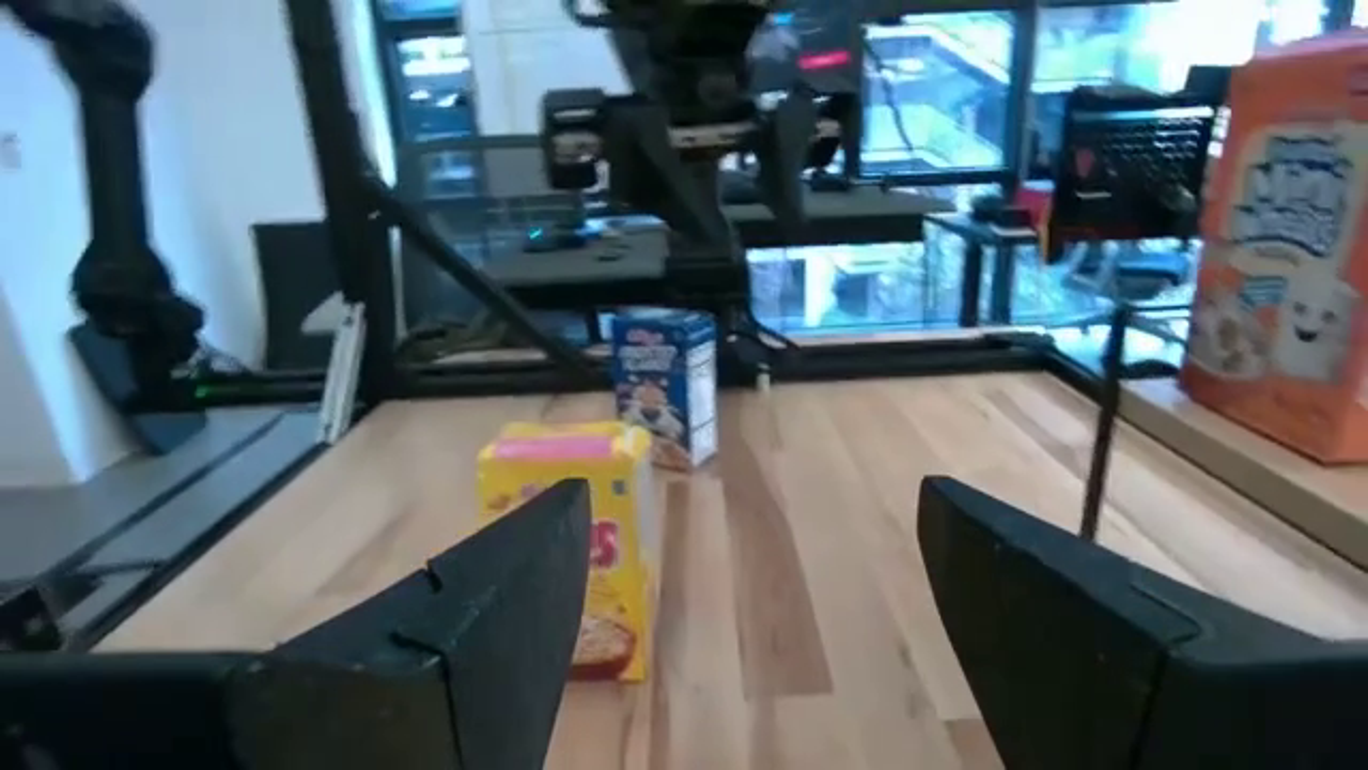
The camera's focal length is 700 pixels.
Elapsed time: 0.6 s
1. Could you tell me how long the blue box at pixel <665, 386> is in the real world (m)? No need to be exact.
0.13 m
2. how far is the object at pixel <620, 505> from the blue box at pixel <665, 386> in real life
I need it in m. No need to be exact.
0.24 m
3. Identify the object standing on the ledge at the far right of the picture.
It is an orange cereal box with a smiling white cartoon character on the front.
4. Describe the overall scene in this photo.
A dark two-fingered gripper reaches over a light wooden tabletop where small cereal boxes are standing. Other black robot arms are mounted around the table, and an orange box stands on a ledge to the right. Large windows, desks and a chair are visible in the blurry background.
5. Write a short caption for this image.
A robot gripper's view of cereal boxes on a wooden work table.
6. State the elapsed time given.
0.6 s
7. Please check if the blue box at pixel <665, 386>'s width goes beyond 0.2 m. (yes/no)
no
